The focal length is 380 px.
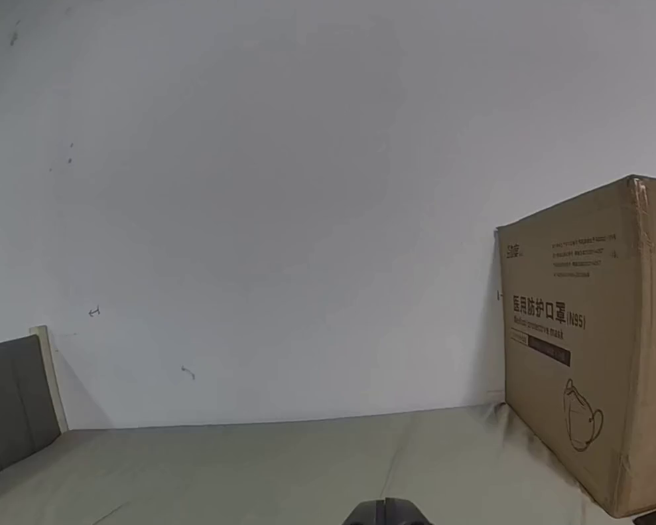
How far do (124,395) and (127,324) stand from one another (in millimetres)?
240

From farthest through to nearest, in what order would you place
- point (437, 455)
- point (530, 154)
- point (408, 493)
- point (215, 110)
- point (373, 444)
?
point (215, 110) > point (530, 154) > point (373, 444) > point (437, 455) > point (408, 493)

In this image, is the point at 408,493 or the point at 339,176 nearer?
the point at 408,493

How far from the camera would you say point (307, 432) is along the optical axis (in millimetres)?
897

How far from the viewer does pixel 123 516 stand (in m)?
0.527

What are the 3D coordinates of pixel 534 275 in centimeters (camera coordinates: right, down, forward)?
(44.3, 1.2, 73.7)

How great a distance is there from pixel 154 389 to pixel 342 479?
0.739 meters

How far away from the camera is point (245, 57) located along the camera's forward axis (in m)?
1.101

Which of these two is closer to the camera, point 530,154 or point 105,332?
point 530,154

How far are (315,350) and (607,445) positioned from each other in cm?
77.1

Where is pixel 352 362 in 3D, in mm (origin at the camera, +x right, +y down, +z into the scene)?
(66, 276, 1017)

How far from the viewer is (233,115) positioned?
109.3cm

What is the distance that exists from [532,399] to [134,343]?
3.792 ft

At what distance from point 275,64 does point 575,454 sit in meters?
1.270

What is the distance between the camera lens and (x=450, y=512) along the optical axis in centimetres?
46.6

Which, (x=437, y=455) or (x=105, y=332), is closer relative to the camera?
(x=437, y=455)

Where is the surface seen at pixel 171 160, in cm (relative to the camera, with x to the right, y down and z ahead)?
(-48.5, -32.9, 110.9)

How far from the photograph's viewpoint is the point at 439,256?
1006 mm

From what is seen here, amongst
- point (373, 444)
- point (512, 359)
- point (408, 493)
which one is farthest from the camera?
point (512, 359)

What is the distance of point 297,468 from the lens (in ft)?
2.273

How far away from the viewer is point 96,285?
44.21 inches

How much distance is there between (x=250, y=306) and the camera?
3.471 ft

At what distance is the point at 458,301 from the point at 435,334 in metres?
0.113
